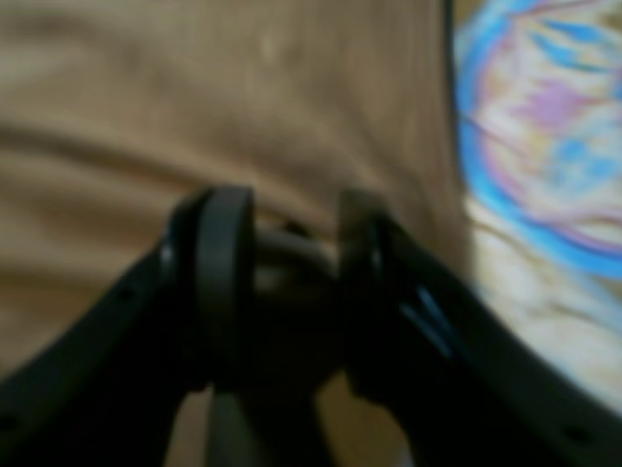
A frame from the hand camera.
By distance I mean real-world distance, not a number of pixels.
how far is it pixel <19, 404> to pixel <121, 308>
2 cm
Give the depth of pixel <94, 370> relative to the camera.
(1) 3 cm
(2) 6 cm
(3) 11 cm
2
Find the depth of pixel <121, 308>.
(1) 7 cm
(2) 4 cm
1
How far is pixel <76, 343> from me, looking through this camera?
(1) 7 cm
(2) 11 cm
1
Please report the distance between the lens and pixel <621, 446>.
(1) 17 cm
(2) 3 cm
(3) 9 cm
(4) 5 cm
4
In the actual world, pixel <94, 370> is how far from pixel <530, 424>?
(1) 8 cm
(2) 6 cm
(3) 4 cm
2
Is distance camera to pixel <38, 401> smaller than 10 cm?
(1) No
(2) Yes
2
